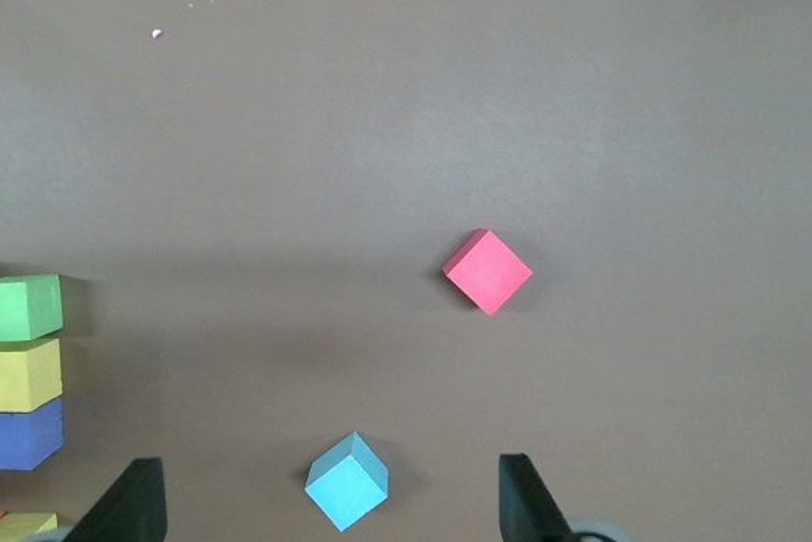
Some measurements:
> Is the yellow block near (16, 374) closest to the left or right edge of the photo?
Left
> Which half of the picture (right or left) would you mask so that the yellow block near (16, 374) disappears?
Left
> Suppose the light blue block near (346, 485) and the green block near (12, 308) swapped spots. In the image, which side of the green block near (12, 308) would the light blue block near (346, 485) then be on: right or left?
Left
> If air were blown at the green block near (12, 308) from the outside inward toward the photo's middle, which way would the green block near (12, 308) be pushed, right or left?
Right
